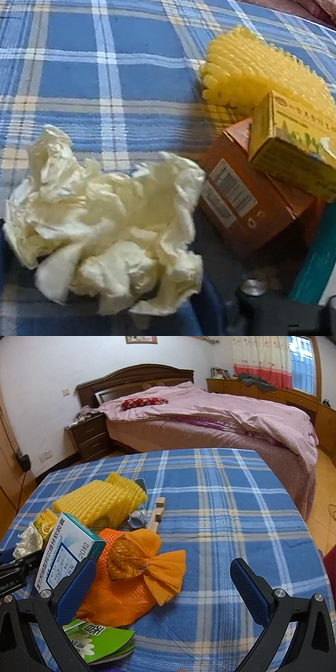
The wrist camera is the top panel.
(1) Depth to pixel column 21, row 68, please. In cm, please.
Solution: 17.3 centimeters
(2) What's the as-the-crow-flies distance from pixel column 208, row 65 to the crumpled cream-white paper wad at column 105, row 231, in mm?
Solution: 90 millimeters
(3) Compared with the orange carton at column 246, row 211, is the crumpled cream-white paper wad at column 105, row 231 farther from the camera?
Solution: no
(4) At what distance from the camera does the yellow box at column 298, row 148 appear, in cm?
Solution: 10.0 centimeters
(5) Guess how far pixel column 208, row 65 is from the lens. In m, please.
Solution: 0.144 meters
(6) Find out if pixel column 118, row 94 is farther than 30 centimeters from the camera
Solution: no
